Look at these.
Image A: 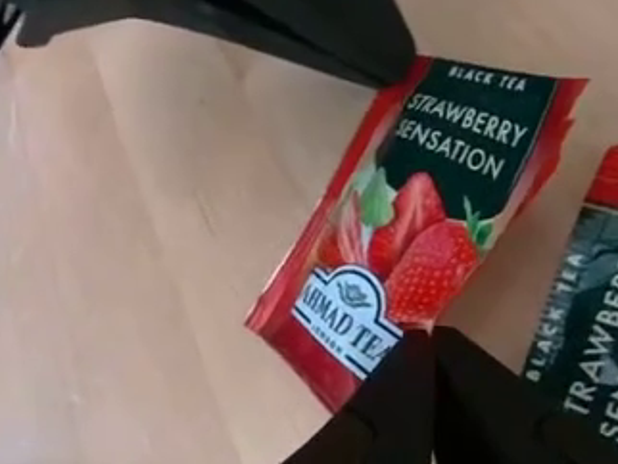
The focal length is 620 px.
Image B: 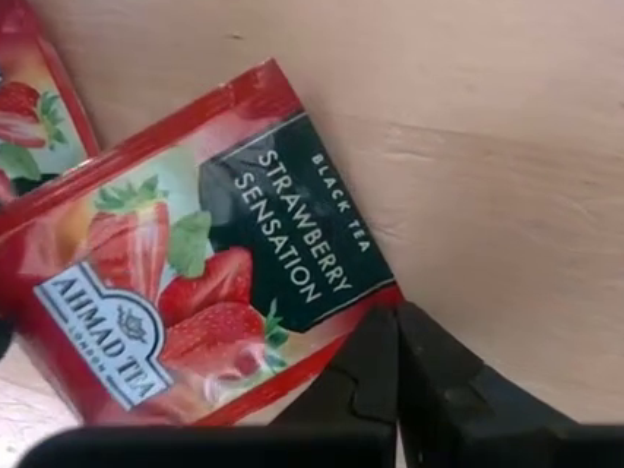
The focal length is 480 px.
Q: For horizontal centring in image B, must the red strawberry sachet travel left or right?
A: Right.
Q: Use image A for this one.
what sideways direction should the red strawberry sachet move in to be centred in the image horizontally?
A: Left.
